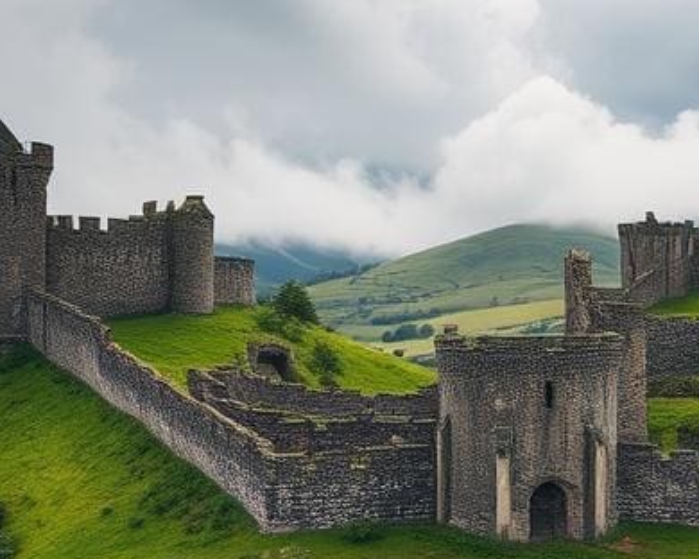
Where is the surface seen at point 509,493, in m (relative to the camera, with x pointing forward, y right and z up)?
(29.84, 4.50, -5.99)

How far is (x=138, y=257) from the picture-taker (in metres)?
55.5

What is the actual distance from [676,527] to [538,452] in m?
5.12

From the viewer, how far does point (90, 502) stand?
36186 millimetres

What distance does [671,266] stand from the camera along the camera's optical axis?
183 ft

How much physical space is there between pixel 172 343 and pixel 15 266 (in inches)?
319

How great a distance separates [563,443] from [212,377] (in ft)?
50.5

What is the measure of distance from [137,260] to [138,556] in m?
26.8

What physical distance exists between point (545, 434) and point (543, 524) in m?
2.87

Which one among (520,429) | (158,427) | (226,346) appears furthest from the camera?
(226,346)

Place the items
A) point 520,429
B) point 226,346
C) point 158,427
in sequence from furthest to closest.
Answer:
1. point 226,346
2. point 158,427
3. point 520,429

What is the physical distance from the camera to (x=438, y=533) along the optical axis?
30531mm

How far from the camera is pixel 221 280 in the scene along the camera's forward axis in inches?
2318

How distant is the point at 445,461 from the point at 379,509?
94.4 inches

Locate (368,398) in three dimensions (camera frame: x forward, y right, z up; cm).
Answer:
(4036, 76, -446)

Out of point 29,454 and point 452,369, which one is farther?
point 29,454

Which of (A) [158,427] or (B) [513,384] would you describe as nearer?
(B) [513,384]

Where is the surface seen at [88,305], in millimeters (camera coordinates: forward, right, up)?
(53957, -12481, -1300)

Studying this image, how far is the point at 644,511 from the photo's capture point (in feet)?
104

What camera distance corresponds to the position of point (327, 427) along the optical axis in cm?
3482

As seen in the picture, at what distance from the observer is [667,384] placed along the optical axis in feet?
144

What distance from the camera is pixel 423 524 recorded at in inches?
1238

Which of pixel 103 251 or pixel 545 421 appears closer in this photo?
pixel 545 421
